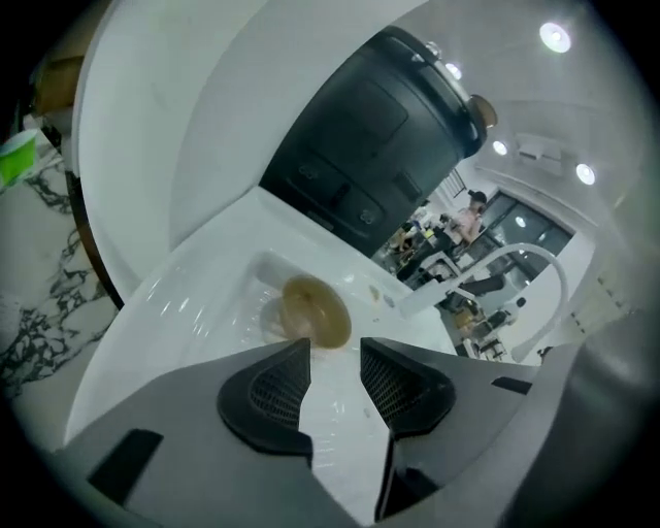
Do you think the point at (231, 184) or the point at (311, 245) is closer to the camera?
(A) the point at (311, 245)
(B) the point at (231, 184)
(B)
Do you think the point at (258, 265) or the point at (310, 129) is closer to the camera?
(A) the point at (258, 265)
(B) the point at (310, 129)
(A)
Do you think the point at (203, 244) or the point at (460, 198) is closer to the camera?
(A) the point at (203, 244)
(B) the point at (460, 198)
(A)
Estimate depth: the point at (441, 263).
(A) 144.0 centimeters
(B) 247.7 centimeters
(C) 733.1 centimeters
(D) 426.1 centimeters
(A)
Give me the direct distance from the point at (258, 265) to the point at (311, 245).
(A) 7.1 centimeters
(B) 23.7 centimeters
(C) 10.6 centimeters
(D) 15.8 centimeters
(C)
